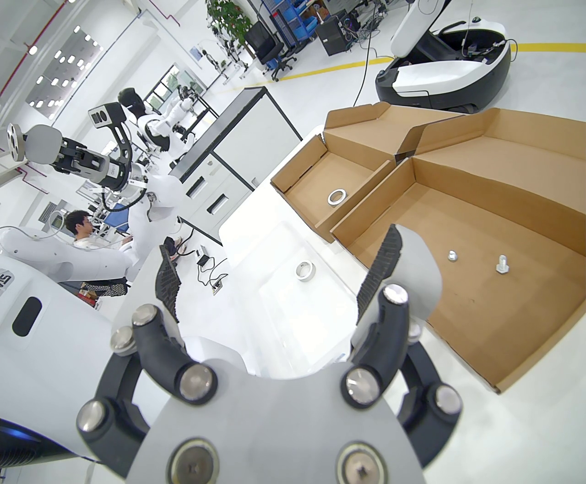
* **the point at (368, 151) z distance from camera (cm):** 51.9
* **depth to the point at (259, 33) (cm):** 359.0
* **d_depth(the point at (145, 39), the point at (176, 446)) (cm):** 454.8
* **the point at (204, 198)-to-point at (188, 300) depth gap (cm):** 127.0
